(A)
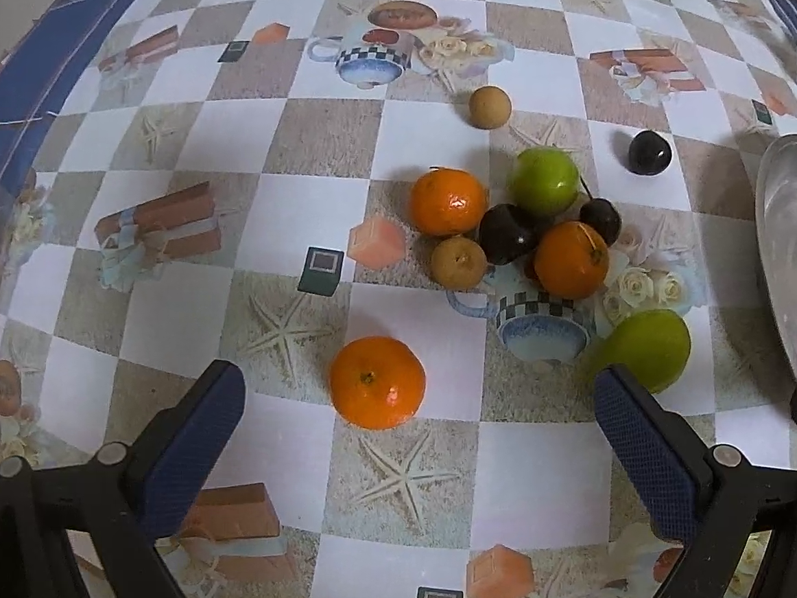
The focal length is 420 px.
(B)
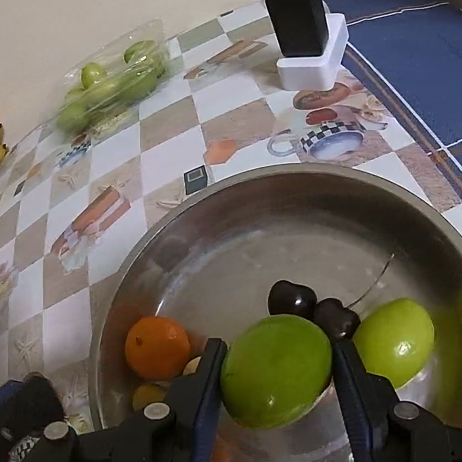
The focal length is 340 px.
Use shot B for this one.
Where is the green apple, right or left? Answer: Left.
